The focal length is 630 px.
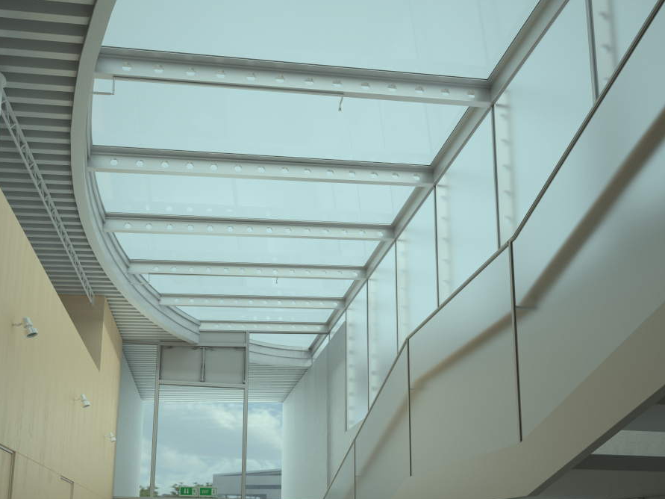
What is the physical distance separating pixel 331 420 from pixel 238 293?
3554mm

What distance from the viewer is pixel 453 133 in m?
8.53

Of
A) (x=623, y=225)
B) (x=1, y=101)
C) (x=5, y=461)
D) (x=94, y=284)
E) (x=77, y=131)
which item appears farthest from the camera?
(x=94, y=284)

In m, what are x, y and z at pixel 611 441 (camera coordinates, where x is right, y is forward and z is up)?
(2.06, 4.52, -1.38)

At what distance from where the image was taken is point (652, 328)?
2109mm

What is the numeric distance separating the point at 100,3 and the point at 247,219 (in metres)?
4.87

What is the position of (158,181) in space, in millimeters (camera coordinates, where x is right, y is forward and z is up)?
(-2342, 9094, 861)

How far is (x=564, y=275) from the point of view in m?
2.72

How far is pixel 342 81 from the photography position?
7.39m

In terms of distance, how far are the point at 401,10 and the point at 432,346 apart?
377cm

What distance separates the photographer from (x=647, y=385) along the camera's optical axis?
207cm

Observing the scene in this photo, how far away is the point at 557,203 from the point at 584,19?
3792 millimetres

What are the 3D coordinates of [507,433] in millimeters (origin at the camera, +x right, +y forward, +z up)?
(844, 2950, -859)

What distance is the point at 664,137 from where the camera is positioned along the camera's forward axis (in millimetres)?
2291

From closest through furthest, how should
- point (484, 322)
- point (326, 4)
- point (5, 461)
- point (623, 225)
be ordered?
point (623, 225), point (484, 322), point (5, 461), point (326, 4)

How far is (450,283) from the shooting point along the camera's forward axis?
8.16 m

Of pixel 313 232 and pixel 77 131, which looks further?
pixel 313 232

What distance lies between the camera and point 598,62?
18.9 feet

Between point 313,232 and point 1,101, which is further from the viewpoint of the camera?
point 313,232

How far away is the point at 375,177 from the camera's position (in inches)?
369

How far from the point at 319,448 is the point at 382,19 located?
9.75 metres

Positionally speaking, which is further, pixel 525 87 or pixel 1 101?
pixel 525 87

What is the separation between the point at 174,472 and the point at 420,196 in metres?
7.96
